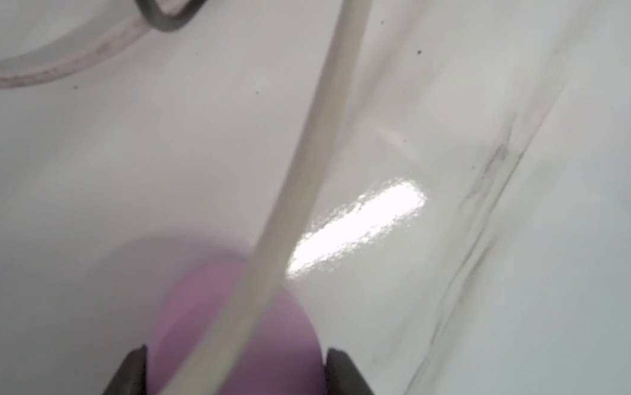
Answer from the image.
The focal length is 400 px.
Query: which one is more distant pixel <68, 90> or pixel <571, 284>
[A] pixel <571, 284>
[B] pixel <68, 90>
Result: [A] pixel <571, 284>
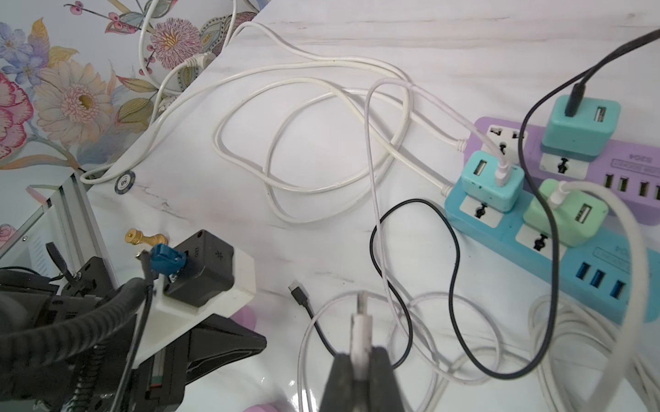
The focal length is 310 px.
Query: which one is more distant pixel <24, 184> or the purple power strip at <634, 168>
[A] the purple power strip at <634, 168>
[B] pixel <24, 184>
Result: [B] pixel <24, 184>
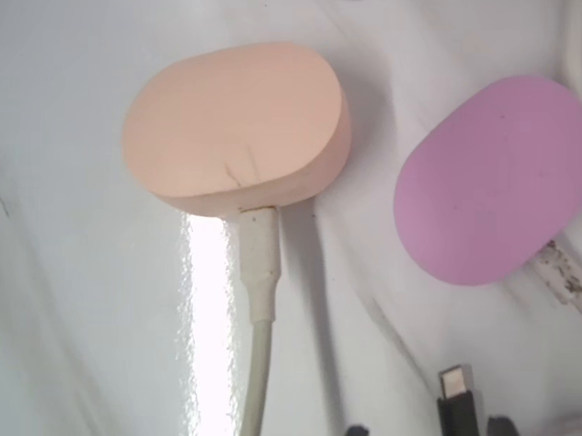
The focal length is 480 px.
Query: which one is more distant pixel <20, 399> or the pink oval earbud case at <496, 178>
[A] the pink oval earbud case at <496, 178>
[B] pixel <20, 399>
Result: [B] pixel <20, 399>
